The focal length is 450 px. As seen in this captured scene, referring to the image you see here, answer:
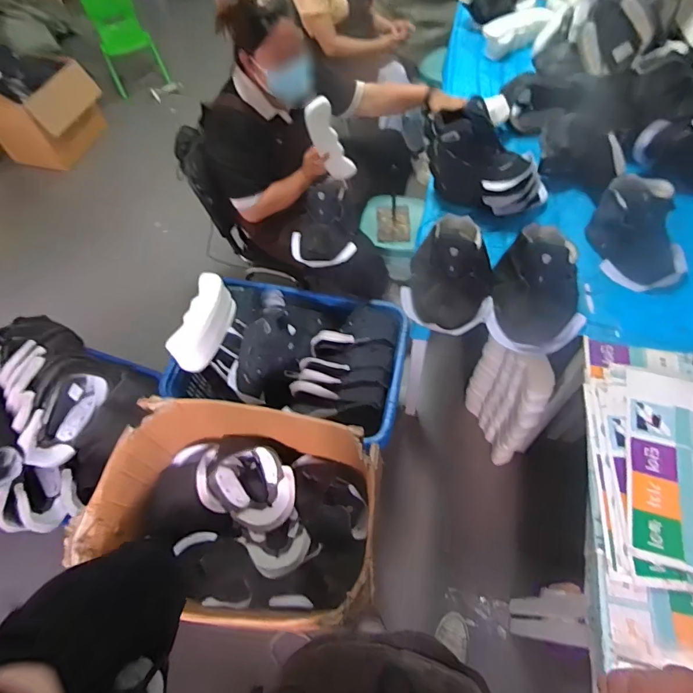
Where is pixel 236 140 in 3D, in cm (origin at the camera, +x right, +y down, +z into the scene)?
(-36.1, -67.5, 146.4)

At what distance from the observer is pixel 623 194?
3.836ft

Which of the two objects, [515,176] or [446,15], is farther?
[446,15]

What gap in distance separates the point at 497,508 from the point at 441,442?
13.23 inches

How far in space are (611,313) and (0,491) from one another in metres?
1.684

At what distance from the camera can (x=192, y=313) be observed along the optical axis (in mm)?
1317

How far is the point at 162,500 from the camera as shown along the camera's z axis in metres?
1.393

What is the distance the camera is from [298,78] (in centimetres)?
138.4

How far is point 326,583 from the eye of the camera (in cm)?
134.0

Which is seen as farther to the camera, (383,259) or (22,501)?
(383,259)

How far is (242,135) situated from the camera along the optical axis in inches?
57.23

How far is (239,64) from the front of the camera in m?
1.314

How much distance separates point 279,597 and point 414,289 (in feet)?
3.107

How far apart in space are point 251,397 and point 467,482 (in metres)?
0.977

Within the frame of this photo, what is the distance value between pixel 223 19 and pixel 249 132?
29.7cm

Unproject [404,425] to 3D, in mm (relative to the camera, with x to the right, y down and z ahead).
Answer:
(243, 328, 1858)

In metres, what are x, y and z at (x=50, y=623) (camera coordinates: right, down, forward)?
(-0.201, 0.188, 0.303)

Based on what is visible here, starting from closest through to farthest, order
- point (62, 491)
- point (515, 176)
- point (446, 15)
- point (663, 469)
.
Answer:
point (663, 469), point (515, 176), point (62, 491), point (446, 15)

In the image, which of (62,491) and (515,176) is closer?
(515,176)

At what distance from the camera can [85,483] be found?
1.390 m

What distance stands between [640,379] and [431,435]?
3.174ft

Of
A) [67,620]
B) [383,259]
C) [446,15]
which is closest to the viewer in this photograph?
[67,620]

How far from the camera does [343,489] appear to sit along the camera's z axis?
1356 millimetres
